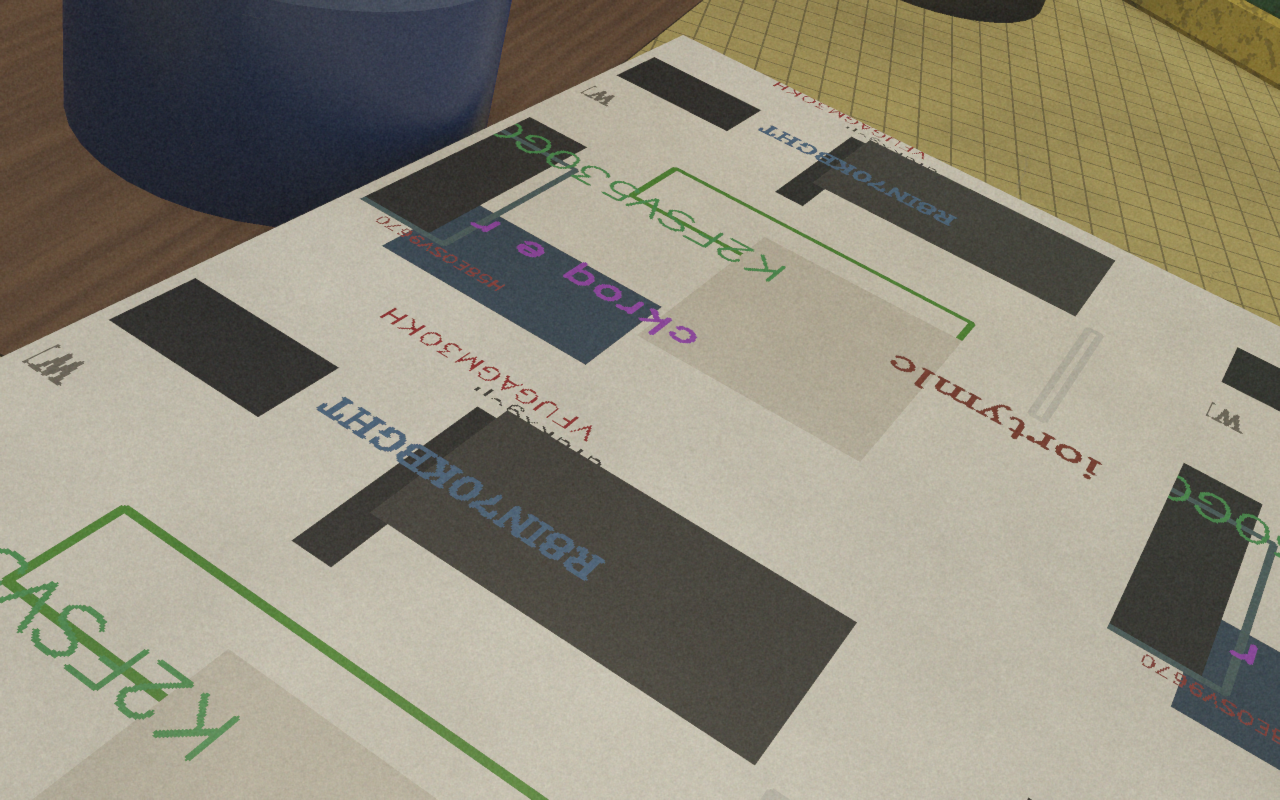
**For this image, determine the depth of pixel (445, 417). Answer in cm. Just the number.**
18.1

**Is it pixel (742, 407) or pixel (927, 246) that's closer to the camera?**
pixel (742, 407)

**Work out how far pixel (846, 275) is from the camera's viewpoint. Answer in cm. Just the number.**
23.5

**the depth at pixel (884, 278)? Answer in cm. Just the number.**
23.7

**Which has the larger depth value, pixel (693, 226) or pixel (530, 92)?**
pixel (530, 92)

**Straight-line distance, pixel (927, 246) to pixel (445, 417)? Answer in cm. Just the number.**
10.8

